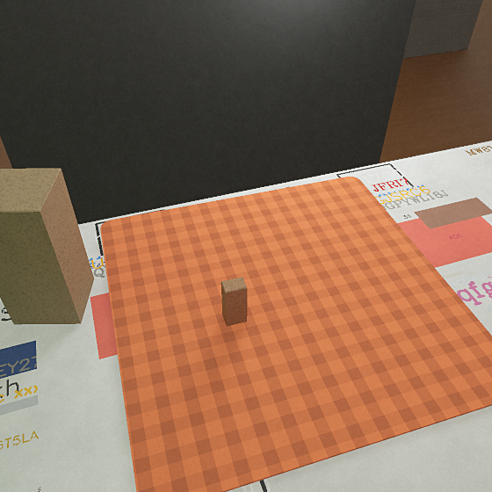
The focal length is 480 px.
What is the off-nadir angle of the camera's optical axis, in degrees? 47
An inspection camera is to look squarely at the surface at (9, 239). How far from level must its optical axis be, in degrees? 0
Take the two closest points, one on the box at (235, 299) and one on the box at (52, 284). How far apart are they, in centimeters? 14
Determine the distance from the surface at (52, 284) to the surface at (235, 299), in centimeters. 17
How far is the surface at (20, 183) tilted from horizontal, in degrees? 0
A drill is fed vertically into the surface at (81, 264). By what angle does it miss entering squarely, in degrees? 90
